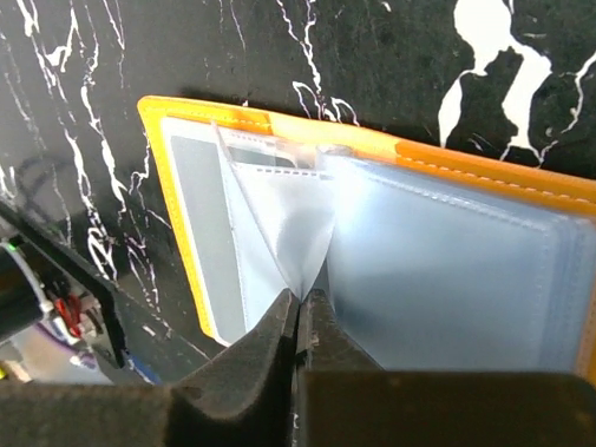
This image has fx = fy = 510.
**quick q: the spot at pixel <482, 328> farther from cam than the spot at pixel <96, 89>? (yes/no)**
no

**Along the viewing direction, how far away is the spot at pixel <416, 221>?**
Looks like 112 millimetres.

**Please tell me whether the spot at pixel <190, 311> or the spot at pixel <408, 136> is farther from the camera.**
the spot at pixel <190, 311>

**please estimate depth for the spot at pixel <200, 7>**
About 147 millimetres.

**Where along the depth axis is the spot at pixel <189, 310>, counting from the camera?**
Around 240 millimetres.

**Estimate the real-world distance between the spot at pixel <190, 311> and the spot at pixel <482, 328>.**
I get 162 millimetres.

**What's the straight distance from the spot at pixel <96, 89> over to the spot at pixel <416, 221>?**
Estimated: 156 millimetres.

